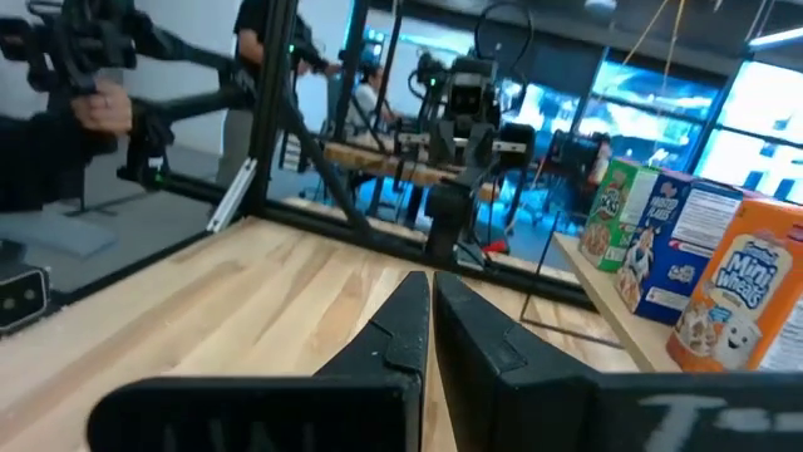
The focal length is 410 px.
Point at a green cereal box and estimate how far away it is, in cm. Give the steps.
Location: (625, 187)
Endpoints: (594, 264), (636, 163)
Apparent size = sqrt((636 - 594)**2 + (264 - 163)**2) = 109 px
Actual size ~ 12.1 cm
Depth = focal length * actual size / apparent size = 410 * 12.1 / 109 = 45.5 cm
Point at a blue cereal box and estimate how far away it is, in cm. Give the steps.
Location: (693, 206)
Endpoints: (645, 316), (702, 181)
Apparent size = sqrt((702 - 645)**2 + (316 - 181)**2) = 147 px
Actual size ~ 12.1 cm
Depth = focal length * actual size / apparent size = 410 * 12.1 / 147 = 33.7 cm
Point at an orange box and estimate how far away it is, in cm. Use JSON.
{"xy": [737, 333], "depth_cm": 24.0}
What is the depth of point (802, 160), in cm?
407.6
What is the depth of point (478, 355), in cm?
6.6
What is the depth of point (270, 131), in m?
0.74
